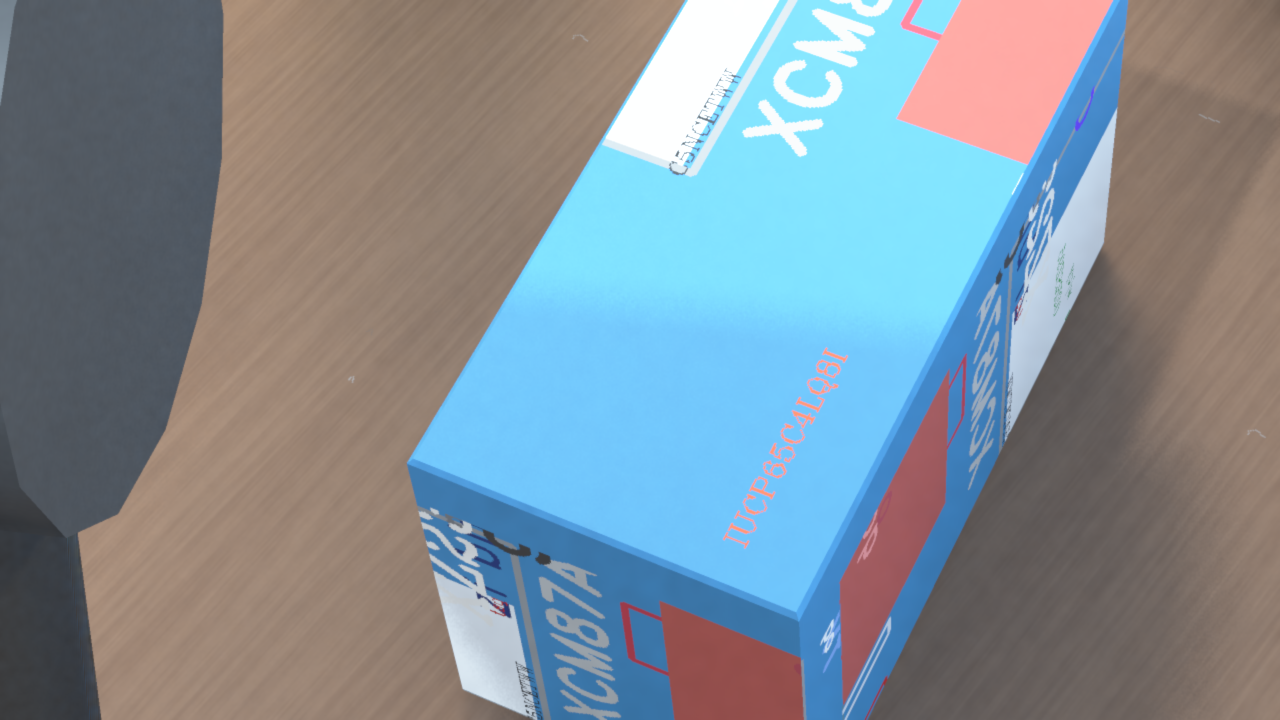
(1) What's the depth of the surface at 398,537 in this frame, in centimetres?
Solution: 56 centimeters
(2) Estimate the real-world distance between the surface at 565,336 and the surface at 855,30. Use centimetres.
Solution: 7 centimeters
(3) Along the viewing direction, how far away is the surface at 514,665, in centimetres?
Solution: 52 centimeters
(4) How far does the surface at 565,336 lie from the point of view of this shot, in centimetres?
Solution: 49 centimeters
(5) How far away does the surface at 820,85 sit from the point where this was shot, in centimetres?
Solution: 51 centimeters
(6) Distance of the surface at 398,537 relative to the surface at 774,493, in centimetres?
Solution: 11 centimeters
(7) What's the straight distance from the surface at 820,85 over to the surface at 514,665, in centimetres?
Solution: 11 centimeters
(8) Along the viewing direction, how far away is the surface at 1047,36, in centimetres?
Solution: 51 centimeters
